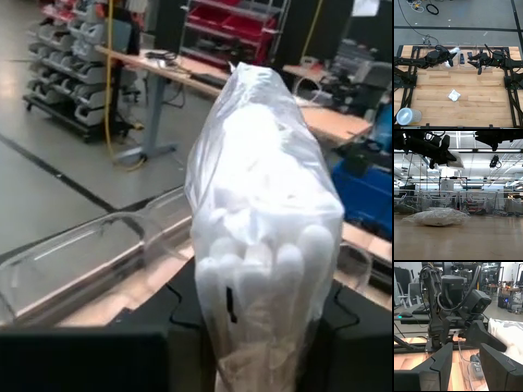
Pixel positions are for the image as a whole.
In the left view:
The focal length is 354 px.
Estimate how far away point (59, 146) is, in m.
2.699
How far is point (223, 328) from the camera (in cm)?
6.4
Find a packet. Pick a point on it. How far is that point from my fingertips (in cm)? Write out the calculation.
Where the fingertips would meet: pixel (244, 260), depth ≈ 11.0 cm
Packet: pixel (266, 218), depth ≈ 6.4 cm
Forward = object depth − fingertip depth = 6.4 − 11.0 = -4.6 cm
Right of the fingertips ≈ 0.0 cm
Down from the fingertips ≈ -1.6 cm
Straight-line distance = √(forward² + right² + down²) = √((-4.6)² + 0.0² + (-1.6)²) = 4.9 cm
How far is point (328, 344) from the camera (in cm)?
6.1
